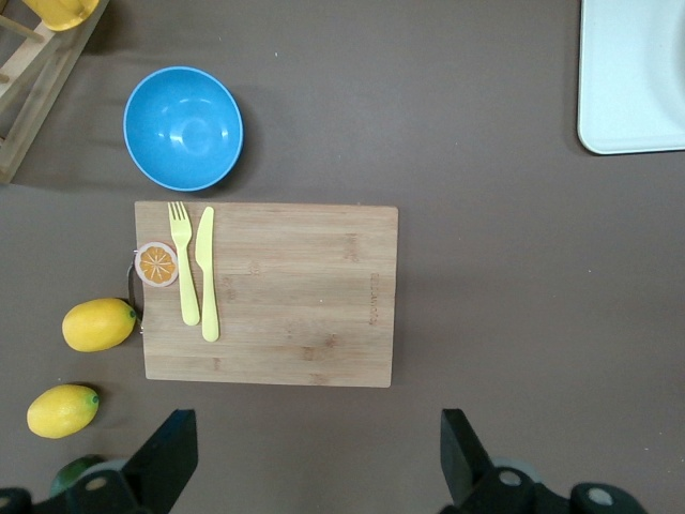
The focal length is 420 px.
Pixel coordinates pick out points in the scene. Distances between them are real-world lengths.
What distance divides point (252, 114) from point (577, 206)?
0.420 m

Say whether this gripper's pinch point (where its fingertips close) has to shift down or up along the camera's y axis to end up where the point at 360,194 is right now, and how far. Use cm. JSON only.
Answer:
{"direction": "up", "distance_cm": 14.6}

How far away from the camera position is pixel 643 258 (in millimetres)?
525

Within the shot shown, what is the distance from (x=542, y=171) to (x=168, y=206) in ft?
1.526

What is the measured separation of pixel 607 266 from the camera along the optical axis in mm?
527

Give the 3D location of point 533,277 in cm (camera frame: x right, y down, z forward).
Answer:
(24.2, 2.1, 53.2)

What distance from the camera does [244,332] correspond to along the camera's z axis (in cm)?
54.1

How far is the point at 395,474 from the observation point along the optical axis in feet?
1.912

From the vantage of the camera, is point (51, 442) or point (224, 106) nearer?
point (224, 106)

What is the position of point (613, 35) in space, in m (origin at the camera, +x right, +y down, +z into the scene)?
(0.314, -0.264, 0.482)

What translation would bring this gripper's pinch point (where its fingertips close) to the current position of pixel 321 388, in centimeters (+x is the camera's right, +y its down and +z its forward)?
(-2.3, 10.9, 39.9)

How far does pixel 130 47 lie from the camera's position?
497 mm

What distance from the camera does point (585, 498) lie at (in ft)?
0.310

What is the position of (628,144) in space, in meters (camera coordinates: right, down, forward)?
(0.344, -0.143, 0.500)

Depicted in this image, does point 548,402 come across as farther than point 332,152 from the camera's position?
Yes

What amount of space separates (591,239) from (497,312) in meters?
0.149

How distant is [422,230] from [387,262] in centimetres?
6.0

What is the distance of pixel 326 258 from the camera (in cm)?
52.0

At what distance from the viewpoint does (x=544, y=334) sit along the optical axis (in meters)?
0.544

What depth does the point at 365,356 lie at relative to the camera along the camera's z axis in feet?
1.772

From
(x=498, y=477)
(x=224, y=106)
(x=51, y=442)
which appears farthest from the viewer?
(x=51, y=442)

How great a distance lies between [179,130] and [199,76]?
0.073 meters

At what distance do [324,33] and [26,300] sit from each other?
0.522 meters

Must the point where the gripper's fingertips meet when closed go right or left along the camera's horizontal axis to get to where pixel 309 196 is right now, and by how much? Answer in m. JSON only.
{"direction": "left", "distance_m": 0.035}

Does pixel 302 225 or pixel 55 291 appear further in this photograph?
pixel 55 291

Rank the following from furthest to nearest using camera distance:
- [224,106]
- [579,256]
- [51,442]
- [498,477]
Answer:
[51,442] > [579,256] > [224,106] > [498,477]

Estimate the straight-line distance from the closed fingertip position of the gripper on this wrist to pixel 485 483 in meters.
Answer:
0.076
